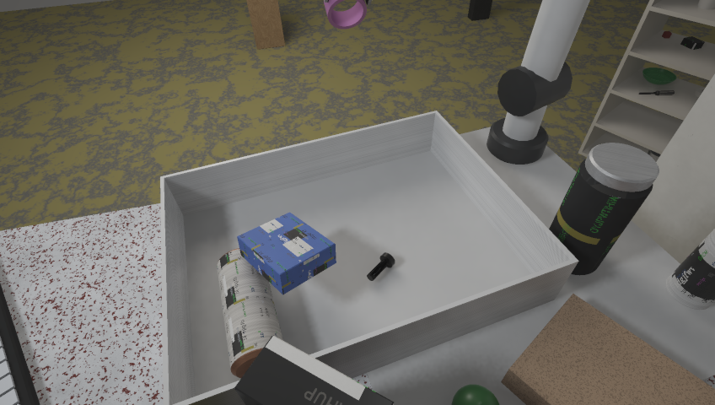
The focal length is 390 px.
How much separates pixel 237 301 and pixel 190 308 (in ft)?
0.302

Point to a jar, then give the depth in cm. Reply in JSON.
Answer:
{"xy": [603, 202], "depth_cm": 38.4}

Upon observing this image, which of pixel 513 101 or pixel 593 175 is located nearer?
pixel 593 175

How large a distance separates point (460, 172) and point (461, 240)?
11.0 cm

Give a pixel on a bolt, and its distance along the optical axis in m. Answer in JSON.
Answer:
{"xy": [381, 266], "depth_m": 0.468}

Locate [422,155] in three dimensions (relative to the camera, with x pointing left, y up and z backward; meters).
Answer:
(-0.104, 0.076, -0.633)

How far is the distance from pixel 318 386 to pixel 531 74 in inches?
18.84

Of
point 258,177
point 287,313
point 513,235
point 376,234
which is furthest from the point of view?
point 258,177

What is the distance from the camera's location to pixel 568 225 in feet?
1.410

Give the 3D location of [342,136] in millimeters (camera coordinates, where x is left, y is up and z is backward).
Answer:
(21, 95, -559)

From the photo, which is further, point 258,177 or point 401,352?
point 258,177

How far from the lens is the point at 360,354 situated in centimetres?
36.2

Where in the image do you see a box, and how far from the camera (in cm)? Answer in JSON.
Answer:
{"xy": [287, 251], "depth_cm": 39.9}

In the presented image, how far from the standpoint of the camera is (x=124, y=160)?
2134 millimetres

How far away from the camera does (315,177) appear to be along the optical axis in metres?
0.594

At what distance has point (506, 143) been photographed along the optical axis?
59.9cm

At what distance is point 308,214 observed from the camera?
1.802 ft

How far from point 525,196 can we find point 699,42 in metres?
1.724

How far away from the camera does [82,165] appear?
83.25 inches

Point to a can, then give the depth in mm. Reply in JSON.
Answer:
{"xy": [245, 310], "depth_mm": 388}

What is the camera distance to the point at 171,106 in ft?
8.239
